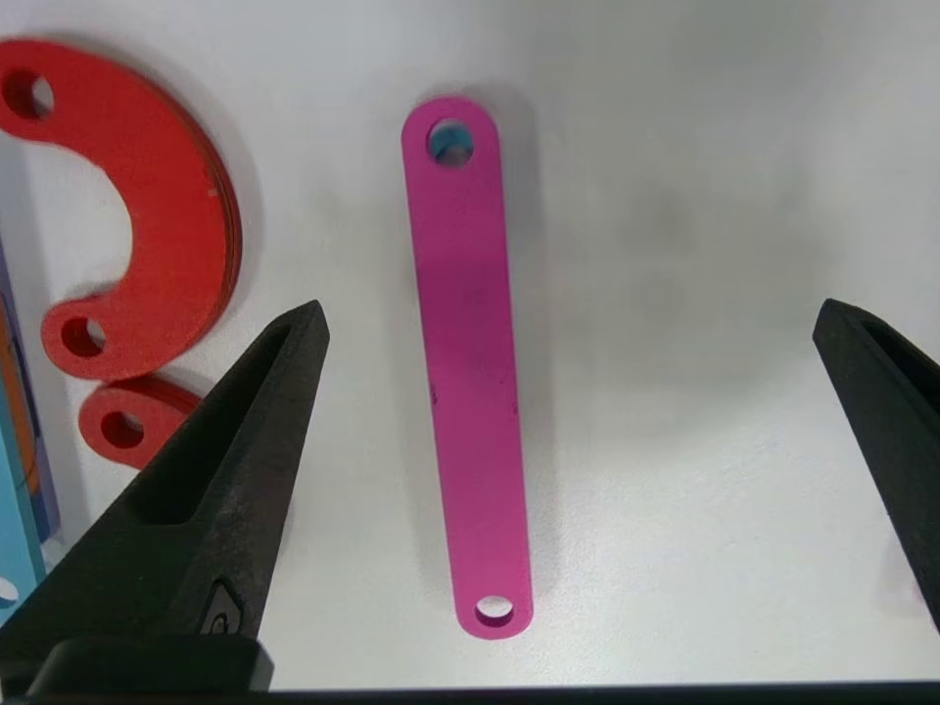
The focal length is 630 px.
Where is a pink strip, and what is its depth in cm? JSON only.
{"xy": [471, 363], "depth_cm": 14.2}
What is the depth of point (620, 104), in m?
0.14
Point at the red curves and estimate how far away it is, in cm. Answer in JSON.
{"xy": [158, 225], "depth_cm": 13.3}
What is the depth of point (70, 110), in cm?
12.5
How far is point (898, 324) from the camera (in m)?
0.15
